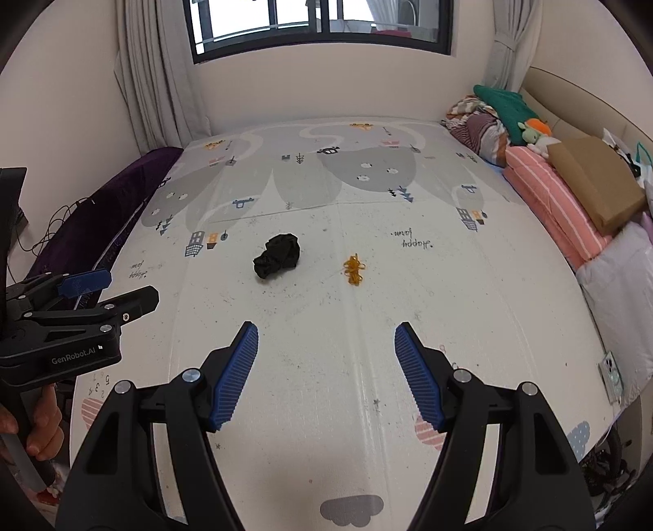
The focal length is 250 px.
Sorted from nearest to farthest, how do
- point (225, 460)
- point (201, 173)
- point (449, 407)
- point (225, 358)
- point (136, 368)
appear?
point (449, 407) → point (225, 358) → point (225, 460) → point (136, 368) → point (201, 173)

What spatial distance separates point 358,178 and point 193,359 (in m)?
0.729

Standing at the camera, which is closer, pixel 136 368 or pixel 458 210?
pixel 136 368

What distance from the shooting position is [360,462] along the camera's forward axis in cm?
32.1

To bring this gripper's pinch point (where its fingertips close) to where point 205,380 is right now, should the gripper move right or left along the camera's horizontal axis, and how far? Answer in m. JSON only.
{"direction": "left", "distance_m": 0.044}

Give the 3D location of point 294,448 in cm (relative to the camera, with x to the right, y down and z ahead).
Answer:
(-5.3, 31.6, 34.2)

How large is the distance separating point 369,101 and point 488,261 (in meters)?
1.139

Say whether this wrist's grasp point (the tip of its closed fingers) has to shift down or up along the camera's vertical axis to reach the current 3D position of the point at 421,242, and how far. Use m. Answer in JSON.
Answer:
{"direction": "up", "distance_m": 0.089}

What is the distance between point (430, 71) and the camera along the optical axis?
1035mm

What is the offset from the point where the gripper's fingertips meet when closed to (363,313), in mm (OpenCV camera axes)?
(77, 67, 378)

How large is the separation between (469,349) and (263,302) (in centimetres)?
45.1

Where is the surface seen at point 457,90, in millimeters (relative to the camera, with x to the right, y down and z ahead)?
(786, -1028, 1085)

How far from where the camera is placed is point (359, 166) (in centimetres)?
87.4

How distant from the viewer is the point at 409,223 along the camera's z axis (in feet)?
2.181

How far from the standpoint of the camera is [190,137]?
1.209 meters

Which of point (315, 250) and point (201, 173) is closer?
point (315, 250)

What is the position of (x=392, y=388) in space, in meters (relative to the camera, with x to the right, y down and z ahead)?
(0.120, 0.228, 0.405)

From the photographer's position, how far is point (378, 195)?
0.748m

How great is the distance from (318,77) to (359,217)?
98.4 cm

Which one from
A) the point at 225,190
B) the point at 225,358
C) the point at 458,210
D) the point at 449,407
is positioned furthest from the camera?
the point at 225,190

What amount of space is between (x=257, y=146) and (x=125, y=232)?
0.691 metres

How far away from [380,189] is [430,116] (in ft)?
3.087

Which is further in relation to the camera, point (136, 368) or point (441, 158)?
point (441, 158)

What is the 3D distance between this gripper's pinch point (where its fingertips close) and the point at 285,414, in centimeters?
35.0

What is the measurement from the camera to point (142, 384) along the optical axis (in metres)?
0.392

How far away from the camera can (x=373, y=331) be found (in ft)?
1.575

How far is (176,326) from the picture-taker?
1.598 feet
